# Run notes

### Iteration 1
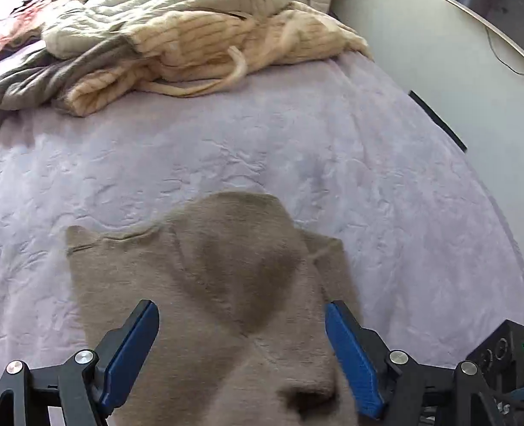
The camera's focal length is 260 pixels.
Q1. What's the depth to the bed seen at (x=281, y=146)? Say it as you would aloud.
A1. Fourteen inches

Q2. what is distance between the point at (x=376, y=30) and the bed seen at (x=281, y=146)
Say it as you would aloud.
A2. Fifty-four inches


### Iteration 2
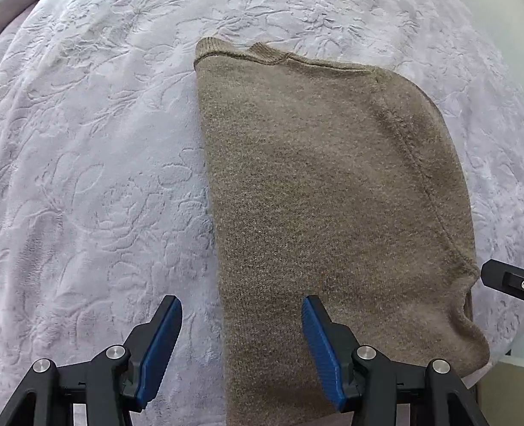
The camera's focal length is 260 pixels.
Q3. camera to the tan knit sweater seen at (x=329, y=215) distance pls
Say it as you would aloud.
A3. Eight inches

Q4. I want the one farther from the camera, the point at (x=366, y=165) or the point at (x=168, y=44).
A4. The point at (x=168, y=44)

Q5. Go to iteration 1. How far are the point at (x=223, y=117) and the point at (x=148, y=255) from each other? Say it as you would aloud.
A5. Nine inches

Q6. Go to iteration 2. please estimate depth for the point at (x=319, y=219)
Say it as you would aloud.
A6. Eight inches

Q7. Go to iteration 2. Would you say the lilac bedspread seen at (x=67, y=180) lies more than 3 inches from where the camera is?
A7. Yes

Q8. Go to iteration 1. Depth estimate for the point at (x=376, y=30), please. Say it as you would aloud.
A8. Forty-four inches

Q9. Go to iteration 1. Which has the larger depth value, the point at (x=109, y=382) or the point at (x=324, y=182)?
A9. The point at (x=324, y=182)

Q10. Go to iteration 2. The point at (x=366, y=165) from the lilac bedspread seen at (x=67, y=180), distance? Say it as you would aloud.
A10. Eleven inches

